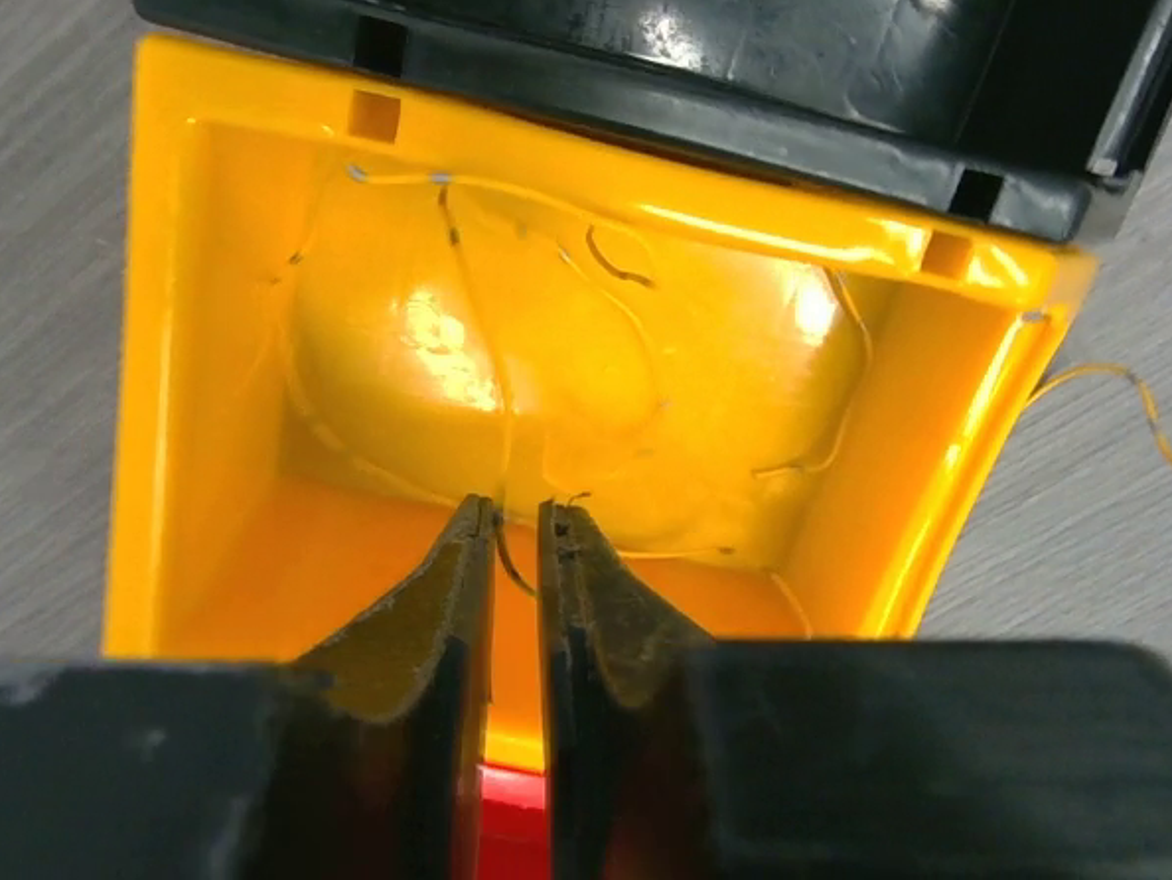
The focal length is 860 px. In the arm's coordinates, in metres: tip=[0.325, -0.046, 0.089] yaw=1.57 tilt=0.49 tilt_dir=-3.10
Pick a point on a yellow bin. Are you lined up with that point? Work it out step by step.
Yellow bin: pixel (464, 302)
Spot straight below the gripper: (535, 372)
Error right in the image ≈ -0.017 m
Error up in the image ≈ 0.019 m
Image right, in the arm's axes = (cos(yaw), sin(yaw)) = (cos(1.57), sin(1.57)) = (0.001, 1.000)
Image up, in the arm's axes = (-sin(yaw), cos(yaw)) = (-1.000, 0.001)
Move = error right · image right + error up · image up = -0.017 · (0.001, 1.000) + 0.019 · (-1.000, 0.001) = (-0.019, -0.017) m
Goal = tip + move = (0.325, -0.046) + (-0.019, -0.017) = (0.306, -0.063) m
Length of the move = √((-0.019)² + (-0.017)²) = 0.025 m
Lined up (within 0.02 m)? 0.025 ≥ 0.02, so no
